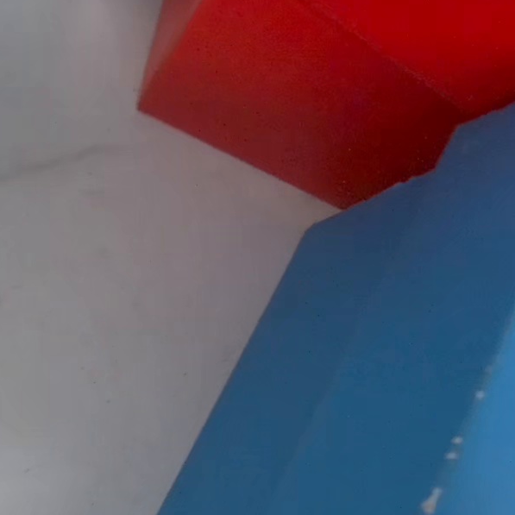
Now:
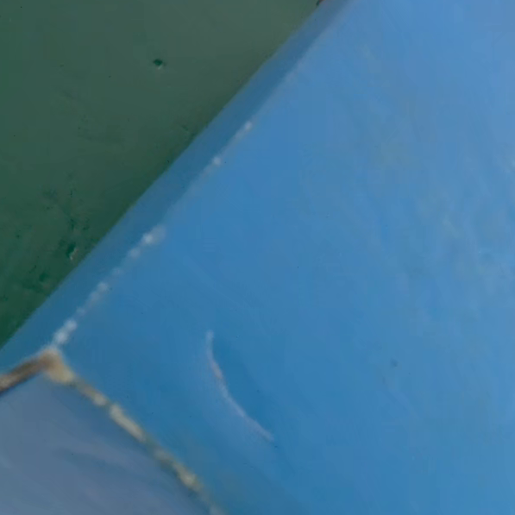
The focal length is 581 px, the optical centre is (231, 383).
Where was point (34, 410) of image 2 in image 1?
moved
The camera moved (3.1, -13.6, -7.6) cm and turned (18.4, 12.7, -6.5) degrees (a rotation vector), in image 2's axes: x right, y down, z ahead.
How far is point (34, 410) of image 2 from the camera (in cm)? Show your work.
Match in image 1: it moved, so can't triangulate
Depth ≈ 6.9 cm
